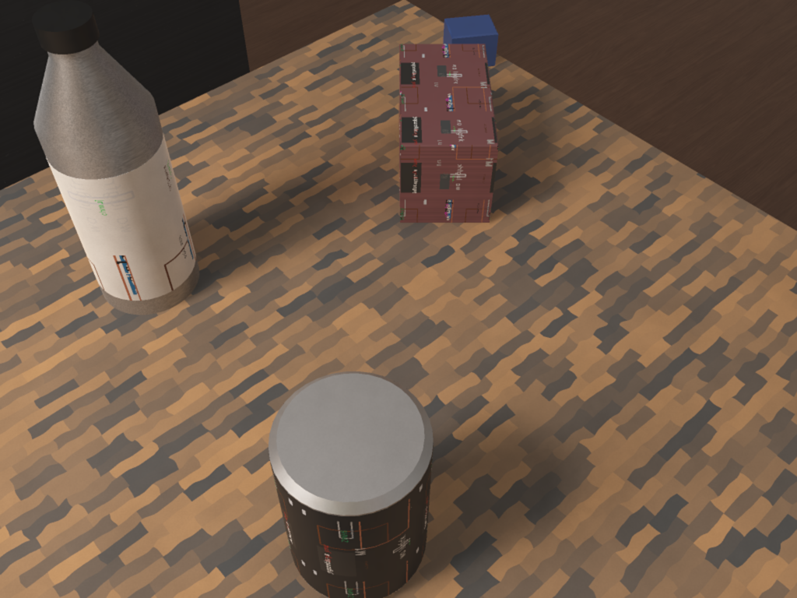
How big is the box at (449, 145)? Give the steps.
Physical span ~ 14.0 cm
Opposite edges: (449, 43), (449, 222)
Span in the image = 222 - 43 = 179 px
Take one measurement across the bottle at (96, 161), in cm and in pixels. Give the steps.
Physical span ~ 6.5 cm
Opposite edges: (55, 178), (162, 134)
Span in the image = sqrt((162 - 55)**2 + (178 - 134)**2) = 116 px
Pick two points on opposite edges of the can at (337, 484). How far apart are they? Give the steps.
Physical span ~ 6.9 cm
Opposite edges: (275, 484), (430, 484)
Span in the image = 430 - 275 = 155 px
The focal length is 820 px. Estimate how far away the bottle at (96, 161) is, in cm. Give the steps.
Depth = focal length * physical span / span in the image = 820 * 6.5 / 116 = 45.9 cm
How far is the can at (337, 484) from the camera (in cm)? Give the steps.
Depth = focal length * physical span / span in the image = 820 * 6.9 / 155 = 36.5 cm
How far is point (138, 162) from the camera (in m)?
0.47
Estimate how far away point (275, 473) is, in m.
0.36
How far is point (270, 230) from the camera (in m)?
0.60
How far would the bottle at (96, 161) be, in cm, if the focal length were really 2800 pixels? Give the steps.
Depth = focal length * physical span / span in the image = 2800 * 6.5 / 116 = 156.9 cm
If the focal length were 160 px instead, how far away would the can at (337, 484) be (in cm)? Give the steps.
Depth = focal length * physical span / span in the image = 160 * 6.9 / 155 = 7.1 cm
